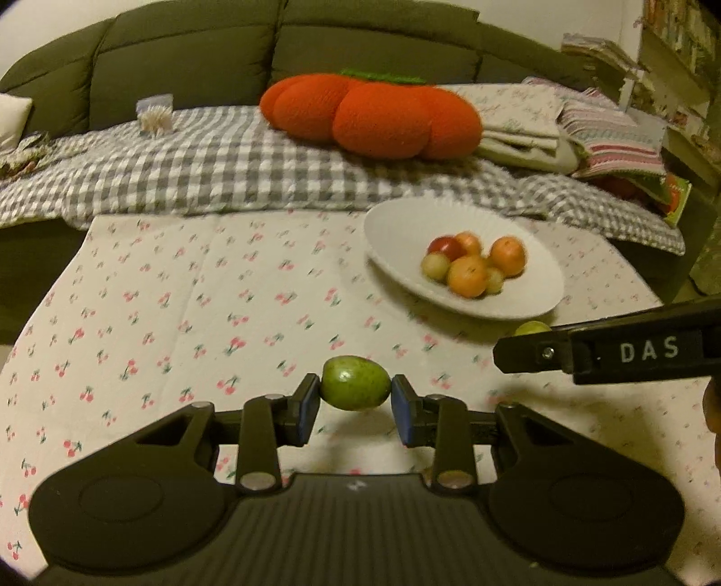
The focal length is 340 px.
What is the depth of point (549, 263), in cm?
31.3
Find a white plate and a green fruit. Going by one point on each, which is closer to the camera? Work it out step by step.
White plate: at (399, 228), depth ~ 34.8 cm
Green fruit: at (354, 383), depth ~ 14.0 cm
Compare the depths: 14.0 < 34.8
Closer to the camera: green fruit
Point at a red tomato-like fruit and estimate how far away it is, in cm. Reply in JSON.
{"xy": [446, 244], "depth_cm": 31.7}
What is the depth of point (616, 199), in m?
0.558
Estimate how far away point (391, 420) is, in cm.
20.3
